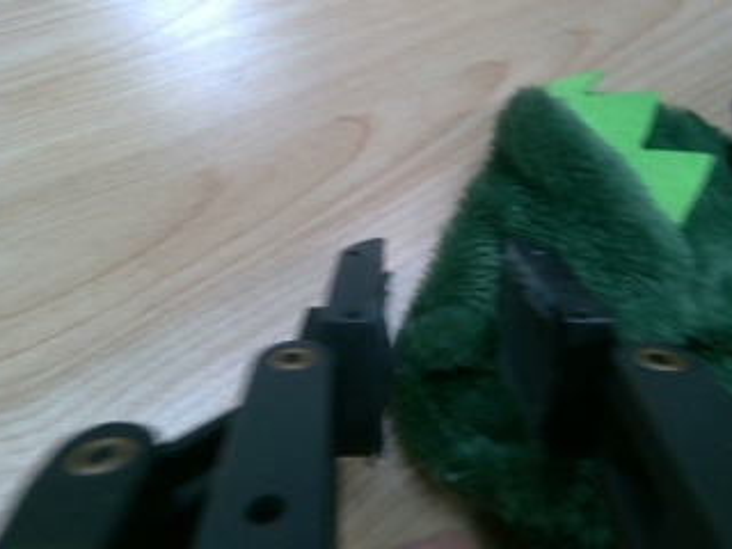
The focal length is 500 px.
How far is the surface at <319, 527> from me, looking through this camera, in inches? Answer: 1.8 inches
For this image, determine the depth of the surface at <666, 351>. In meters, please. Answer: 0.068 meters
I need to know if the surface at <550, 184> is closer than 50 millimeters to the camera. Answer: no
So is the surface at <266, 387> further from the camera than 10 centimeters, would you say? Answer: no
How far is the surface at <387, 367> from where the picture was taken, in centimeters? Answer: 8.3 centimeters
